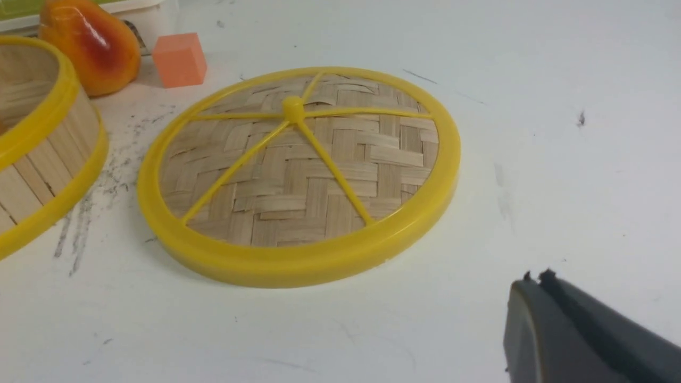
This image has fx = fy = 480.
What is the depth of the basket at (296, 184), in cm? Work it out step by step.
True size ≈ 21.1 cm
Edges: (141, 207), (459, 147)
Size in the image = √((459 − 141)² + (207 − 147)²) = 324 px
Depth = focal length × true size ÷ size in the image = 480 × 21.1 ÷ 324 = 31.3 cm
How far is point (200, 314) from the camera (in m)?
0.271
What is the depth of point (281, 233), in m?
0.277
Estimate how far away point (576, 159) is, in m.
0.326
